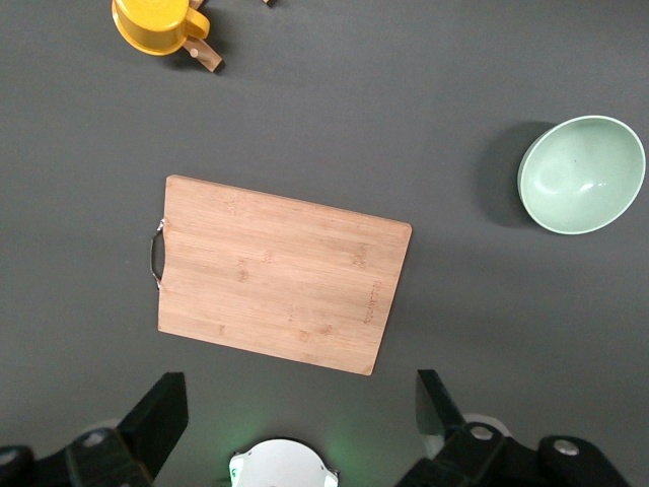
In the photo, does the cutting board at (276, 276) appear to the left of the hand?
yes
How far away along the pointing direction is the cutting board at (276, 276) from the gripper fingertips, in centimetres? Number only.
38.5
